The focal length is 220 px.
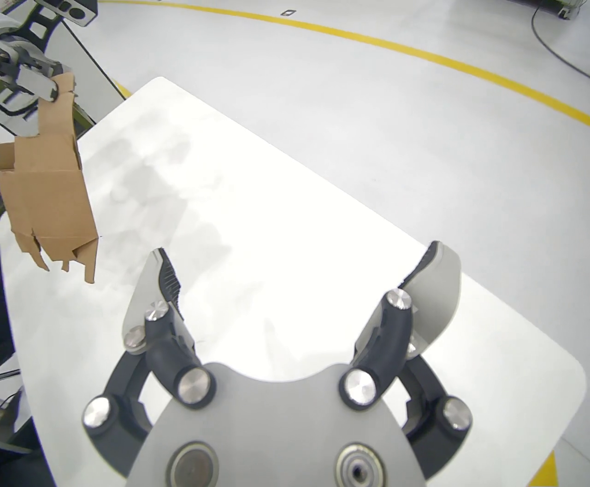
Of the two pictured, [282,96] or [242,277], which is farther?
[282,96]

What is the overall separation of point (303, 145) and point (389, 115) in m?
0.52

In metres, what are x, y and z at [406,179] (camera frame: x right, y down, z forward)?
(0.539, -0.244, 1.004)

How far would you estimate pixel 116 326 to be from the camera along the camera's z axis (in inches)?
12.44

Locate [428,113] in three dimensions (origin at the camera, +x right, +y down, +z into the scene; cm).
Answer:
(75.3, -64.4, 115.1)

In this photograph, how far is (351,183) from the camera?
1050mm

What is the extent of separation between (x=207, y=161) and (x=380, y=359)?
42.8 cm

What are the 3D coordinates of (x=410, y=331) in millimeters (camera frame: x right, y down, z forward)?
(38, 31, 67)

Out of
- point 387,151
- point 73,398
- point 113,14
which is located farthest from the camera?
point 113,14

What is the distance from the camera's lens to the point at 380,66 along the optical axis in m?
1.39

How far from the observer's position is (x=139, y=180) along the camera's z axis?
1.403ft

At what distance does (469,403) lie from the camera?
0.20 meters

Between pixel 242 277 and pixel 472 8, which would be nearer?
pixel 242 277

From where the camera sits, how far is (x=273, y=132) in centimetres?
129.5

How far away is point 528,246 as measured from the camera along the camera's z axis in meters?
0.78

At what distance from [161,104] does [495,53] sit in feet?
6.63

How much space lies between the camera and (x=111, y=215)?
1.334ft

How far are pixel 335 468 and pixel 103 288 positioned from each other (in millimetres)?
441

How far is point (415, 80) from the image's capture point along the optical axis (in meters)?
1.28

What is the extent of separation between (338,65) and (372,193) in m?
1.08

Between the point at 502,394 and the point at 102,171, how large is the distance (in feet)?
2.44

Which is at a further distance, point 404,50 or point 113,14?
point 113,14

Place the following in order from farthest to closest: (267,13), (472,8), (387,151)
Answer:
(267,13)
(472,8)
(387,151)
